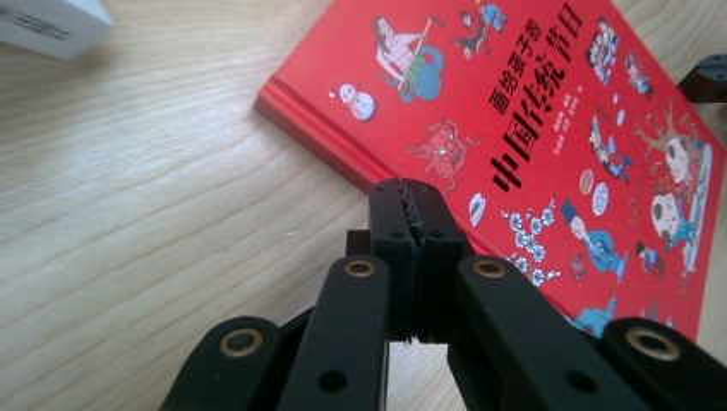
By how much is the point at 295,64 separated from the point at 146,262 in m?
0.072

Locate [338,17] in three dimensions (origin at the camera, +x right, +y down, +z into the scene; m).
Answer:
(-0.008, -0.062, 0.123)

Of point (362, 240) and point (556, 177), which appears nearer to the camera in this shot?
point (362, 240)

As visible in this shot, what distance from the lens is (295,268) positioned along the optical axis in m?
0.118

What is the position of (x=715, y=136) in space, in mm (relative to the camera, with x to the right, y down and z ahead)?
(249, -49, 262)

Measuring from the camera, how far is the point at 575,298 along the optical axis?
15.8 centimetres

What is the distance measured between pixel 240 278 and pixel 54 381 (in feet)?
0.158

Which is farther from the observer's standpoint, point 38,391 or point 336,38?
point 336,38

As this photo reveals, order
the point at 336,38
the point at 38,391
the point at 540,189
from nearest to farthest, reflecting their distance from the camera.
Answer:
1. the point at 38,391
2. the point at 336,38
3. the point at 540,189

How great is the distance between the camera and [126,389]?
0.095 m

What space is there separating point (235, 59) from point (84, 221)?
0.064 metres

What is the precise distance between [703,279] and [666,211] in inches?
1.90

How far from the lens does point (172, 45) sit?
11.0 centimetres

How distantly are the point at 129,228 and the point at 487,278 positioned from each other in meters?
0.092

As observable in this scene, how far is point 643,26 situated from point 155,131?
28.8 cm

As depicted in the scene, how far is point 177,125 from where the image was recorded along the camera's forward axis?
10.8 centimetres

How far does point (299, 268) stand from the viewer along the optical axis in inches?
4.66

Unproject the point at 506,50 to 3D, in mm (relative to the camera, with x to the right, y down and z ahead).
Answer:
(61, -66, 158)

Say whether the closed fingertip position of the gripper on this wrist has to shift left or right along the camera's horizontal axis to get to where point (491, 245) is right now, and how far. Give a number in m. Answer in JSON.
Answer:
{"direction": "right", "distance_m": 0.039}

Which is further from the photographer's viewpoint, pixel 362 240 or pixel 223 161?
pixel 223 161

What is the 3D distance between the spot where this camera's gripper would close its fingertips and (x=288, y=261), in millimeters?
35

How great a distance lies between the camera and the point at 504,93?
15.4 cm

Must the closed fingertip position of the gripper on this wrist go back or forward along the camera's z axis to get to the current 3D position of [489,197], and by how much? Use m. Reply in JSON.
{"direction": "forward", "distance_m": 0.030}

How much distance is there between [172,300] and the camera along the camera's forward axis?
0.102m

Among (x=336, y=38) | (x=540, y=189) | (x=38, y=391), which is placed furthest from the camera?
(x=540, y=189)

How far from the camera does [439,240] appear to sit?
76mm

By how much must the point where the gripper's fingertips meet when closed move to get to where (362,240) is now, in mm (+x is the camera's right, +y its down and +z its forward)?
(-10, 1, -25)
